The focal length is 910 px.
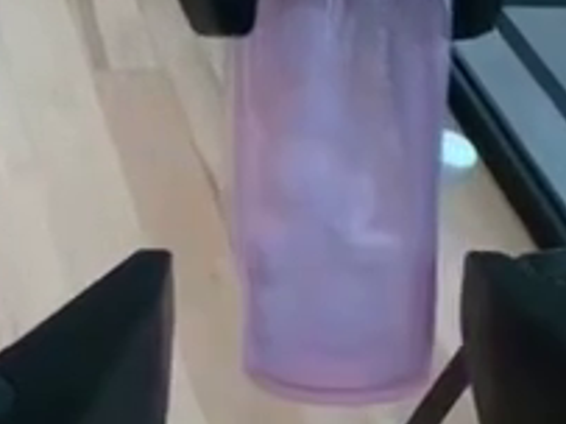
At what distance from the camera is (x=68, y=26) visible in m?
0.551

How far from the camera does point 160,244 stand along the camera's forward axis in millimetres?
467

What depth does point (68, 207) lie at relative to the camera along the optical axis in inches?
18.17

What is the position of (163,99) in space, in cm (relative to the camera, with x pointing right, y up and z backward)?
(-7.3, 6.9, -53.7)

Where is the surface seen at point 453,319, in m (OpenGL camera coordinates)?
(0.092, -0.058, -0.502)

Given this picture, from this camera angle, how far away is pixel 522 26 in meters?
2.407

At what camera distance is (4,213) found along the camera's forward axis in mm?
446

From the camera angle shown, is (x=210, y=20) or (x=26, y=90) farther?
(x=26, y=90)

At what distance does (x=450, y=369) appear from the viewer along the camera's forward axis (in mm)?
315

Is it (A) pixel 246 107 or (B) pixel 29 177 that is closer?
(A) pixel 246 107

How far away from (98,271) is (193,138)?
0.116 m

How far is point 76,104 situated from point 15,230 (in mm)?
99

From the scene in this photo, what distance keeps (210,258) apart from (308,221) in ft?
1.239

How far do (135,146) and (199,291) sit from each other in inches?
3.93

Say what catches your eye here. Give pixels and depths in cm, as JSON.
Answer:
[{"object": "tube", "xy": [338, 115], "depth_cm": 9.2}]

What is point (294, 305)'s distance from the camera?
0.100m

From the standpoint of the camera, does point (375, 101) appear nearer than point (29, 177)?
Yes

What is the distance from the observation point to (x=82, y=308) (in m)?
0.090
